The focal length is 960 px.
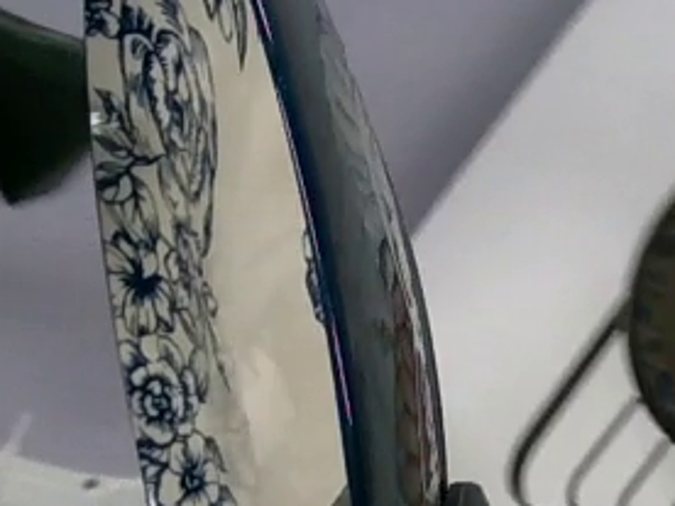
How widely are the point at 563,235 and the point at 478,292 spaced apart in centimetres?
8.2

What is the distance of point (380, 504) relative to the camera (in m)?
0.106

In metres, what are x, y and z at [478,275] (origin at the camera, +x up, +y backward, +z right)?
(-0.017, -0.733, 0.108)

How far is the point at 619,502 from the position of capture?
1.647 feet

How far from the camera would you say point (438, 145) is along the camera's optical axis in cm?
87.7

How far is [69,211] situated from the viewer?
2.661 feet

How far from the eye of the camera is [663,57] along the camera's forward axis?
69.4 centimetres

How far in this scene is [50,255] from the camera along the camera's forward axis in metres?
0.819

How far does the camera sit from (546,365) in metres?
0.614

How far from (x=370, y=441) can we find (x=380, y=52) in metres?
0.760

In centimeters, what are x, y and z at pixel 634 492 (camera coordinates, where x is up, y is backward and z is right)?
(-13.0, -49.9, 16.1)

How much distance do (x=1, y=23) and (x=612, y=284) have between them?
410 mm

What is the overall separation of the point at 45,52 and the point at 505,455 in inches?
15.52

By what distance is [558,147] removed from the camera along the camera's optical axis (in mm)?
740

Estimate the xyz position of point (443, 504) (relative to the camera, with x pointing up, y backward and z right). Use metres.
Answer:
(-0.033, -0.124, 0.014)

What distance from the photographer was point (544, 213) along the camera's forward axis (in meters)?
0.708
